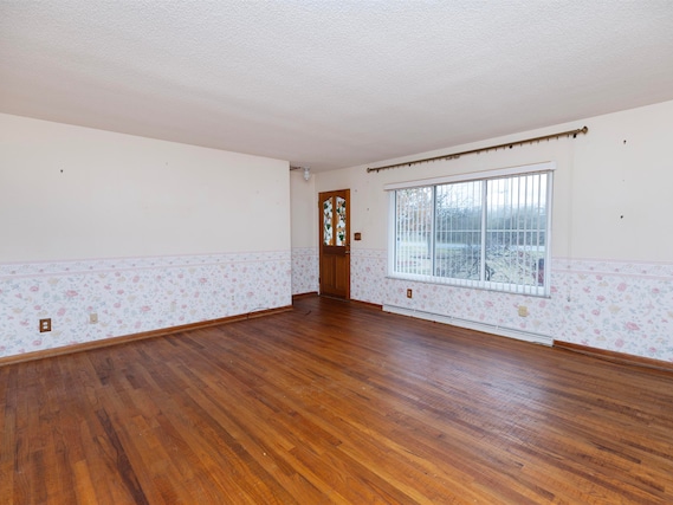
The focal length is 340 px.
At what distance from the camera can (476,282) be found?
4445 millimetres

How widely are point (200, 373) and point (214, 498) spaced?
165cm

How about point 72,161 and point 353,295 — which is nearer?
point 72,161

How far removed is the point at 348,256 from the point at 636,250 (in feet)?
13.5

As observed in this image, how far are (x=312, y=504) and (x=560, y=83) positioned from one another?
10.9 feet

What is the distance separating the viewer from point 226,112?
3.33m

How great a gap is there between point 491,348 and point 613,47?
115 inches

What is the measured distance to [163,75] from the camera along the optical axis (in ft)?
8.33

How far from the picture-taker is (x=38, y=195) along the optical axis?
365cm

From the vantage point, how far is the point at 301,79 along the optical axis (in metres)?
2.58

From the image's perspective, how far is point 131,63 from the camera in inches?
93.4

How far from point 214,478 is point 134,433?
797 millimetres

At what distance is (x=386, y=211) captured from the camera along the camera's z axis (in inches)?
219

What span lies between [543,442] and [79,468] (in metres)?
2.73

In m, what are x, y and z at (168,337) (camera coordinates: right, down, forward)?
(-2.10, 1.07, 4.35)

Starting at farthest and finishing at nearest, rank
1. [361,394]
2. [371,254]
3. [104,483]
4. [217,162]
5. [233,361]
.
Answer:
[371,254] > [217,162] > [233,361] > [361,394] > [104,483]

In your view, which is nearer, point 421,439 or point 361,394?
point 421,439

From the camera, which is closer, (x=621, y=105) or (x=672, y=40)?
(x=672, y=40)

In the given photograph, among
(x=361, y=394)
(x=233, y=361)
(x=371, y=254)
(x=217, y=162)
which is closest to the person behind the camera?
(x=361, y=394)

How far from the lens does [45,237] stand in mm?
3701

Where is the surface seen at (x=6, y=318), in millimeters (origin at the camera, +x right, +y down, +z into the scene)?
(-3286, 661, 3525)

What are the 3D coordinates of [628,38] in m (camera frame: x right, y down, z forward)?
(1.78, -1.30, 1.99)

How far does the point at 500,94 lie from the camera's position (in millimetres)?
2807
